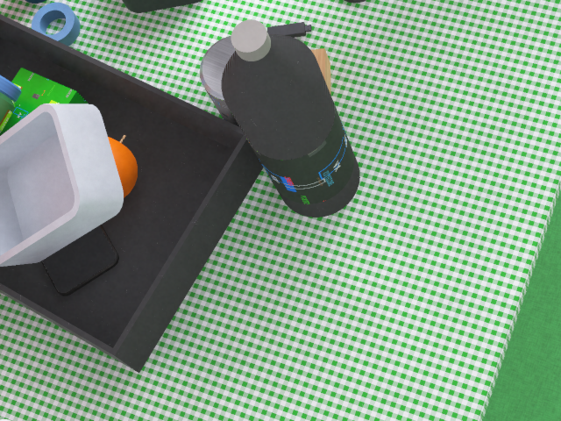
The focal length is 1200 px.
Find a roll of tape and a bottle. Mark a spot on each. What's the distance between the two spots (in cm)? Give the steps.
Roll of tape: at (53, 14), depth ≈ 139.1 cm
Bottle: at (290, 120), depth ≈ 103.2 cm
Difference across the image ≈ 31.0 cm
Depth difference = 139.1 - 103.2 = 35.9 cm
Total distance = √(difference across the image² + depth difference²) = √(31.0² + 35.9²) = 47.4 cm
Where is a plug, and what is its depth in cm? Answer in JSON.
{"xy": [290, 29], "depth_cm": 132.0}
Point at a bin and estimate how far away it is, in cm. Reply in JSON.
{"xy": [48, 182], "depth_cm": 121.7}
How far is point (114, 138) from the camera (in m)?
1.32
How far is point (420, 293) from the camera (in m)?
1.19
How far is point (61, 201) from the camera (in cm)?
120.4
